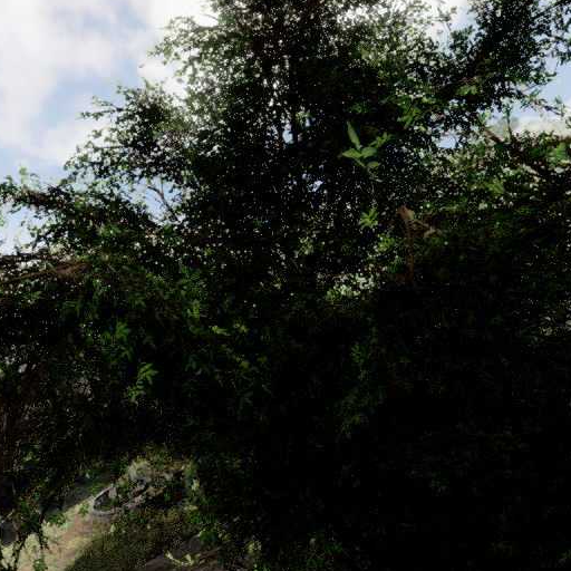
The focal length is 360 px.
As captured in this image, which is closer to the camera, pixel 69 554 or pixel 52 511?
pixel 69 554

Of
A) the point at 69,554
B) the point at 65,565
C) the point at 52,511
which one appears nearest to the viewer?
the point at 65,565

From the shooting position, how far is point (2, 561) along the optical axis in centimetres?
1570

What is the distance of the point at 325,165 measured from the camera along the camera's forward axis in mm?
4684

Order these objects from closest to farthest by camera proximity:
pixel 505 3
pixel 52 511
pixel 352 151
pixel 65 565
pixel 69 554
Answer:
pixel 352 151
pixel 505 3
pixel 65 565
pixel 69 554
pixel 52 511

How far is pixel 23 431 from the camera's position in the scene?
2668cm

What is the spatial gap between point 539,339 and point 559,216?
28.5 inches

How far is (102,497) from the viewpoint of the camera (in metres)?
19.5

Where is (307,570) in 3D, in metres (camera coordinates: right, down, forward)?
(0.20, 2.51, 3.27)

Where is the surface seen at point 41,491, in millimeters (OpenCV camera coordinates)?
(-16631, 13940, 25178)

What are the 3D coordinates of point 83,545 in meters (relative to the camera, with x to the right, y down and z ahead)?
(-8.29, 10.61, 15.18)

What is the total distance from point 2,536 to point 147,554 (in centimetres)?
1055

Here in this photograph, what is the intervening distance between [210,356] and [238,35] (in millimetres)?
3102

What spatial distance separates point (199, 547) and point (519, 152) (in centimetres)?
1656

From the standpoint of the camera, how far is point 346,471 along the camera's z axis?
103 inches

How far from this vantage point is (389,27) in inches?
202

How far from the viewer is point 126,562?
552 inches

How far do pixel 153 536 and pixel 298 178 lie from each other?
16.8 meters

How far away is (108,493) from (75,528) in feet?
7.29

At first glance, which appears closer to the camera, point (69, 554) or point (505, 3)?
point (505, 3)

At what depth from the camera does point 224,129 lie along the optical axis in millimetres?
3941

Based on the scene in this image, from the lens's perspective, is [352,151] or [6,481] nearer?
[352,151]

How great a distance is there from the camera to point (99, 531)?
15.6 metres
